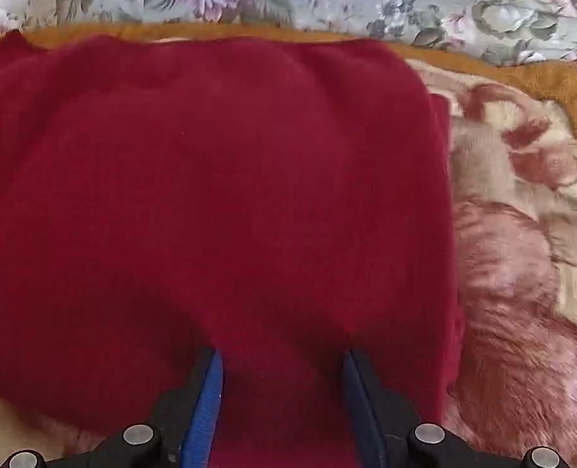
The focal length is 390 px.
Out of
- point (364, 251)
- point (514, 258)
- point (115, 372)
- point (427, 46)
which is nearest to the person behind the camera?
point (115, 372)

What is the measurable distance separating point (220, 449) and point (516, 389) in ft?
0.383

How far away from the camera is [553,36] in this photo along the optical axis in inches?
11.73

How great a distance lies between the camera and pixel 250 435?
4.28 inches

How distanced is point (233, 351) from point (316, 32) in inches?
12.70

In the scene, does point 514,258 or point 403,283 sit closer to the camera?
point 403,283

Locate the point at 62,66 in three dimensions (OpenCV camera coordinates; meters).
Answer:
(-0.140, -0.108, 0.203)

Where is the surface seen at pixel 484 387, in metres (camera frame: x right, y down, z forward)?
(0.078, 0.059, 0.133)

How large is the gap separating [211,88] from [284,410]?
16.1 cm

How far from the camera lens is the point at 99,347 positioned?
0.115 m

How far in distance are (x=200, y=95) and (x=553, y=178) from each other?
22.6 cm

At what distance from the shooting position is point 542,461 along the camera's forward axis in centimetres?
6.0

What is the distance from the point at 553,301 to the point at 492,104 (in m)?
0.173

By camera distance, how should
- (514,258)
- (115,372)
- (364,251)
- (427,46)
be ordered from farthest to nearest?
(427,46), (514,258), (364,251), (115,372)

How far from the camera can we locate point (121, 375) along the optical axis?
0.112 metres

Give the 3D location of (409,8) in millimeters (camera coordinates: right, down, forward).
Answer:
(116, -216, 319)

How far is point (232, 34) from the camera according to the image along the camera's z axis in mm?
329

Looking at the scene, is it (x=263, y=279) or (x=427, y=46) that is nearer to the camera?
(x=263, y=279)

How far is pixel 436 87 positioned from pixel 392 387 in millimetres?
240

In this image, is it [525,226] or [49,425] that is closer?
[49,425]

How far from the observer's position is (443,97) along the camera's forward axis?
0.225 m

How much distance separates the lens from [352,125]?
18.0 centimetres

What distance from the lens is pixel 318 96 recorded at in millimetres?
196
